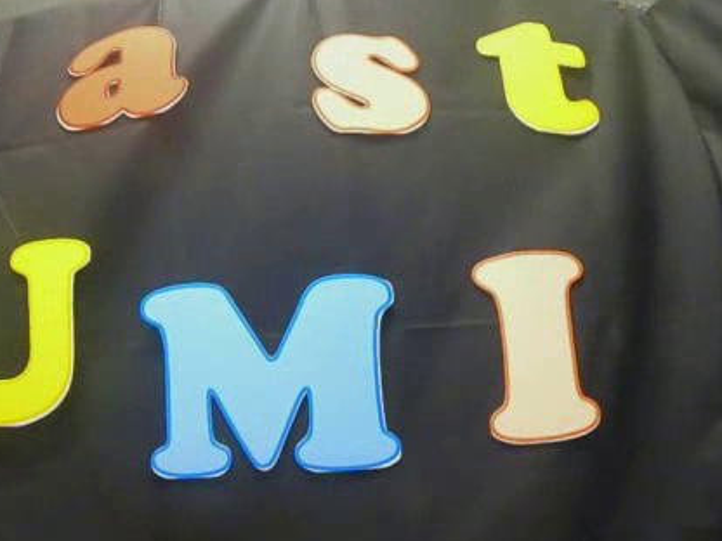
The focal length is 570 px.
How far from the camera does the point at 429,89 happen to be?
93.0 cm

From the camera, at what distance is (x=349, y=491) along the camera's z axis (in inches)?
28.11

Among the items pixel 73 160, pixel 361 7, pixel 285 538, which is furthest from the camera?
pixel 361 7

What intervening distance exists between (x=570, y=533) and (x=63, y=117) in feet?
3.625

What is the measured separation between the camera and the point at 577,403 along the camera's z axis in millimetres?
785

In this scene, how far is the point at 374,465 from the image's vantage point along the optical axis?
2.391 ft

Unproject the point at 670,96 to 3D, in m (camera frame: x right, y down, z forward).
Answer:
(0.633, -0.433, 0.961)

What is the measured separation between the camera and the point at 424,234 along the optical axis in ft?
2.758

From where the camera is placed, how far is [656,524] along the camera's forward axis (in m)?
0.699

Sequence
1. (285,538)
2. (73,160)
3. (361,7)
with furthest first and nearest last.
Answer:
(361,7)
(73,160)
(285,538)

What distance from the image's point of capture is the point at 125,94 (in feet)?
2.748

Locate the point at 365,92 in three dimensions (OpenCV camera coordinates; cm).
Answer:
(1.7, -34.4, 90.8)

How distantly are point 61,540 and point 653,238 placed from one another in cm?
109.4

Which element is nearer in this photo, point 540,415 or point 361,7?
point 540,415

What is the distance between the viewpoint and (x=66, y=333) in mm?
717

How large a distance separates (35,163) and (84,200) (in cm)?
12.6

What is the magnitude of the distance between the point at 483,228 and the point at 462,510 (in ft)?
1.570

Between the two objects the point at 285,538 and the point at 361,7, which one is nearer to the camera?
the point at 285,538

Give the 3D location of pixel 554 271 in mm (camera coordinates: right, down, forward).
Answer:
(305, -9, 847)

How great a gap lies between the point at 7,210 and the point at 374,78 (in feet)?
2.123

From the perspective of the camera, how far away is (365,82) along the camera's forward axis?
3.005 ft

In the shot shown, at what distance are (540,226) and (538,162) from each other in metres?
0.135

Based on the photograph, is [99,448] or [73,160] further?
[73,160]
